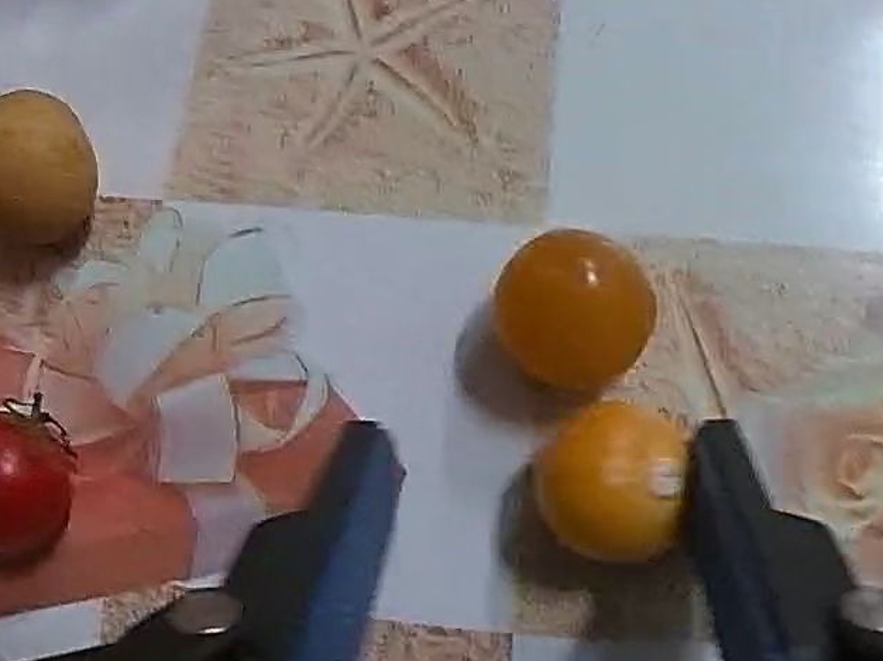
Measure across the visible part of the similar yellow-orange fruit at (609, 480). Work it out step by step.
Real size ≈ 2.2 cm
Edges: (609, 402), (609, 561)
Size in pixels = 561 - 402 = 159 px
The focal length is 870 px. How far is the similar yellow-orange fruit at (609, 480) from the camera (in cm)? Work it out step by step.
Distance = focal length * real size / size in pixels = 870 * 2.2 / 159 = 12.0 cm
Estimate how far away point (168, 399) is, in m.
0.13
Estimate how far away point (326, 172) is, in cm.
14.2
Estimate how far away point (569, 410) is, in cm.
13.0
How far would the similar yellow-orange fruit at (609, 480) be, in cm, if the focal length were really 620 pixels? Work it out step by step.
Distance = focal length * real size / size in pixels = 620 * 2.2 / 159 = 8.6 cm
